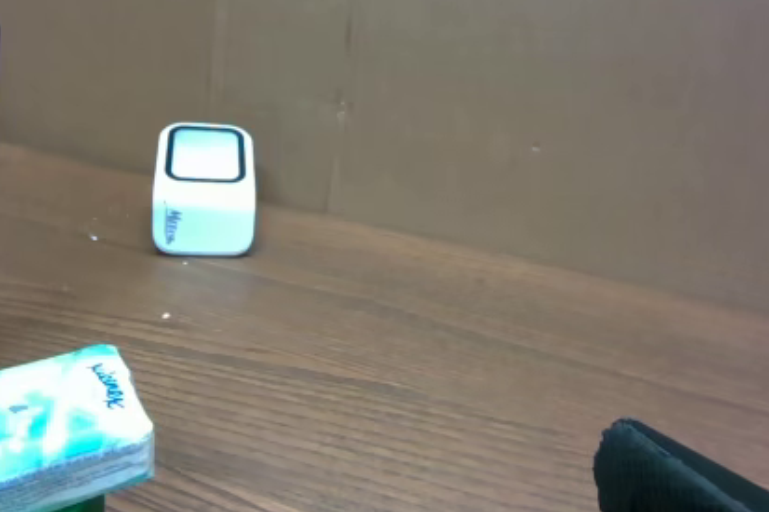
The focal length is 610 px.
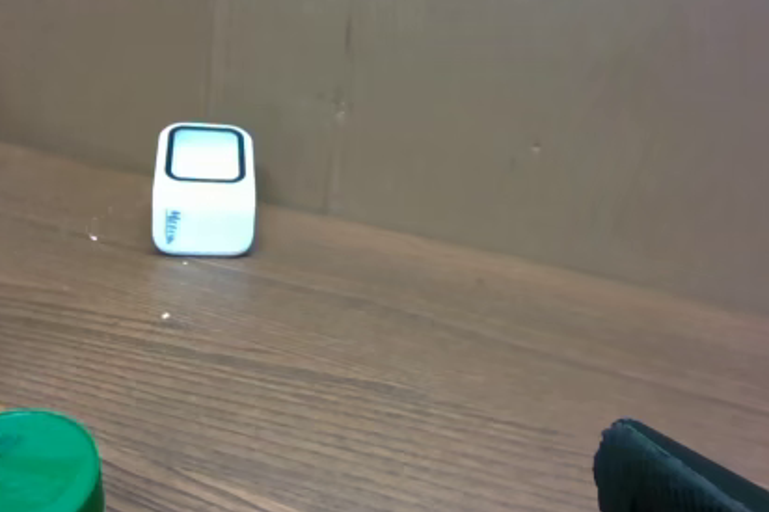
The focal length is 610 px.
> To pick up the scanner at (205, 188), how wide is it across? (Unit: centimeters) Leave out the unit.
9.0
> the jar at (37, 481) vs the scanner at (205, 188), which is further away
scanner
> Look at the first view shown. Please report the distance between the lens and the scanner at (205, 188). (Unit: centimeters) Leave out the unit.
52.8
